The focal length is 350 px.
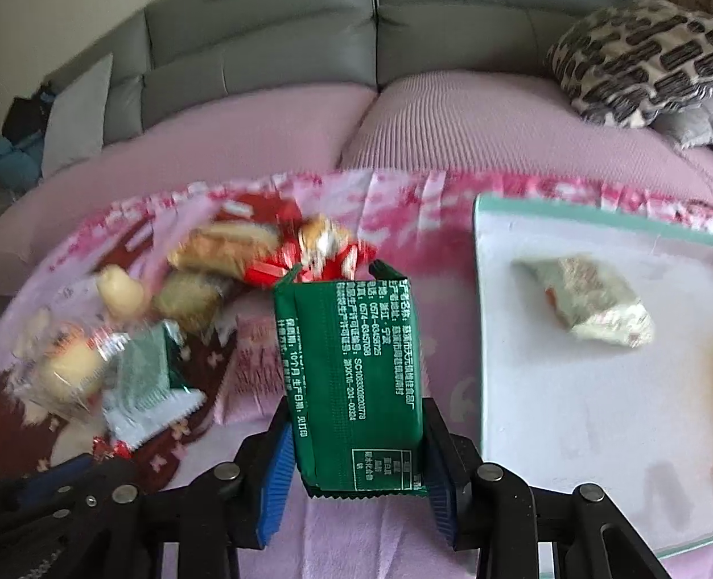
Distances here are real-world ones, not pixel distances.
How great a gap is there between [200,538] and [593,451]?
168mm

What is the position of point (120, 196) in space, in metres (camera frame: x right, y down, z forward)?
(-0.398, -0.166, 0.483)

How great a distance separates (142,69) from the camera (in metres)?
0.890

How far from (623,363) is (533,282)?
0.265ft

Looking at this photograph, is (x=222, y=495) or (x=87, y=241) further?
(x=87, y=241)

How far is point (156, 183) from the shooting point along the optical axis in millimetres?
467

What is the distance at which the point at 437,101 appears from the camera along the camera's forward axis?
1.655 ft

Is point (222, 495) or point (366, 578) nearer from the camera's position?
point (222, 495)

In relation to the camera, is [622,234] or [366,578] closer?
[366,578]

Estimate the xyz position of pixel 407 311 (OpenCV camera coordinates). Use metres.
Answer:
(0.014, 0.006, 0.093)

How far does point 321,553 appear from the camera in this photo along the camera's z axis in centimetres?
12.0

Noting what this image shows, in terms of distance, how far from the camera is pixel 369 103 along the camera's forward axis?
740mm

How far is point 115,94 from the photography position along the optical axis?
88.1 centimetres

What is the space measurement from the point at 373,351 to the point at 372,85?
0.912 m

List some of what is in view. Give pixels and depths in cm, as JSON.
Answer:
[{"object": "crumpled pale wrapper", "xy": [590, 302], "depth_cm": 16.6}]

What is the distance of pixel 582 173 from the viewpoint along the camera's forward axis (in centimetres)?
31.7

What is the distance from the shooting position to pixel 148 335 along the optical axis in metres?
0.197

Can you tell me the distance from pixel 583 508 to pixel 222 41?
1.182 metres
